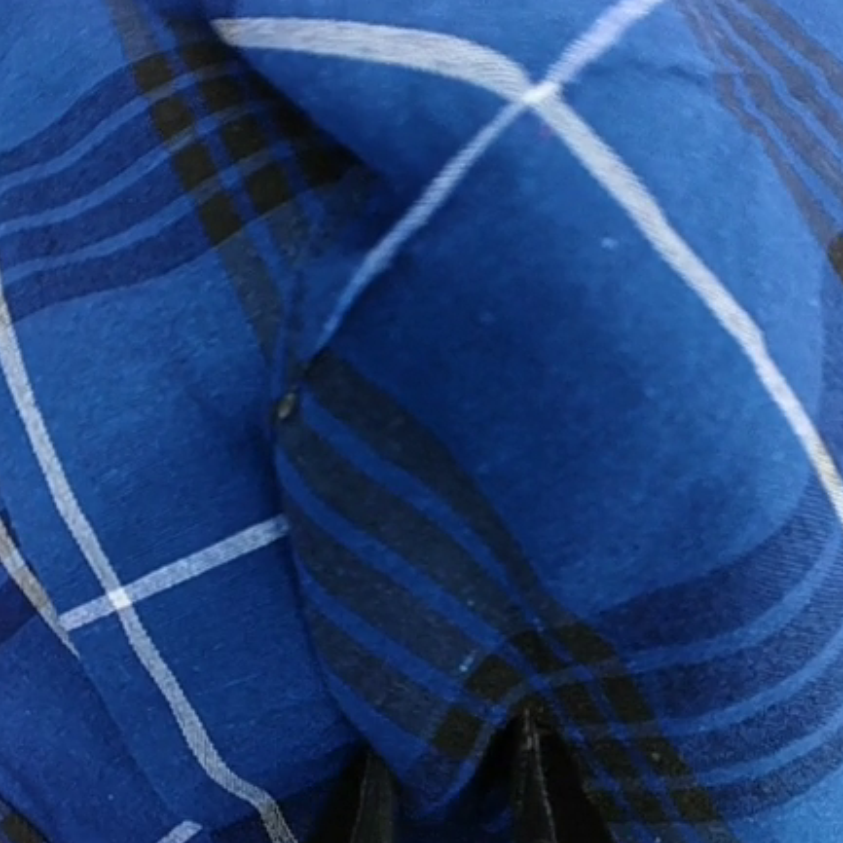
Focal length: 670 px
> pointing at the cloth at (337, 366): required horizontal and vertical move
Left by 12 mm, up by 60 mm.
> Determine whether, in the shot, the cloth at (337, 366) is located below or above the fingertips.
Above.
